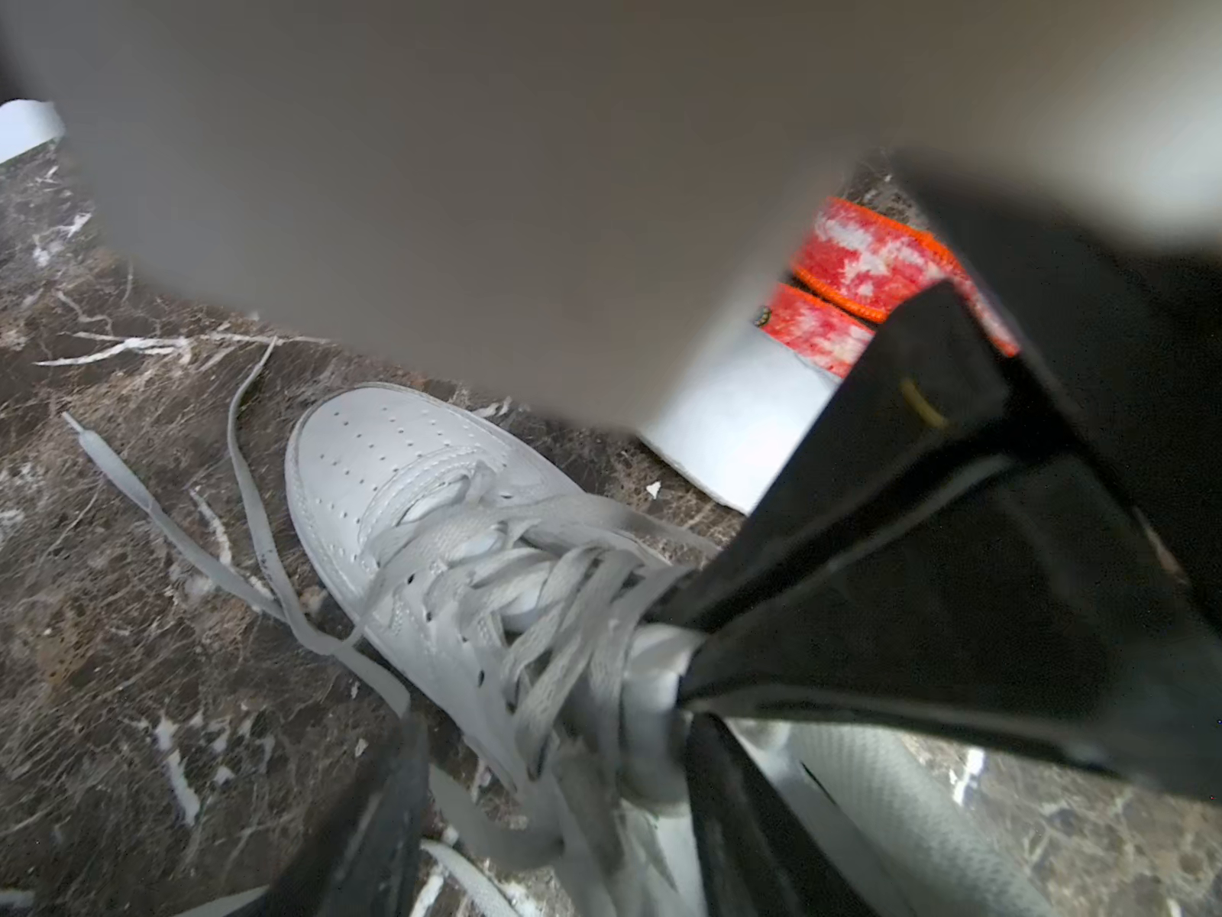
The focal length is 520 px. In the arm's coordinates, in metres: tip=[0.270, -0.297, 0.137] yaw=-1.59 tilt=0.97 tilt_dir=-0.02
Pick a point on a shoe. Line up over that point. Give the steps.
Shoe: at (384, 475)
Going straight down, the gripper lands at: (549, 736)
Offset right in the image ≈ -0.057 m
Offset up in the image ≈ 0.076 m
Image right, in the arm's axes = (cos(yaw), sin(yaw)) = (cos(-1.59), sin(-1.59)) = (-0.019, -1.000)
Image up, in the arm's axes = (-sin(yaw), cos(yaw)) = (1.000, -0.019)
Move = offset right × image right + offset up × image up = -0.057 × (-0.019, -1.000) + 0.076 × (1.000, -0.019) = (0.077, 0.056) m
New position = tip + move = (0.270, -0.297) + (0.077, 0.056) = (0.347, -0.241) m
Length of the move = √(0.077² + 0.056²) = 0.095 m
Already lined up (within 0.02 m)? 0.095 ≥ 0.02, so no
